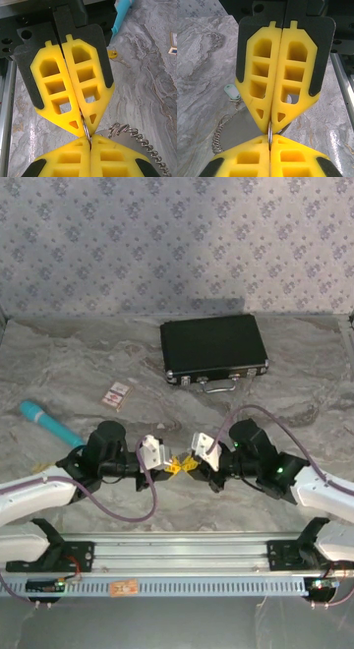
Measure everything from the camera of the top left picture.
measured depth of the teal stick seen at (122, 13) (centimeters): 38.0
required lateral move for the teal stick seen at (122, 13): right
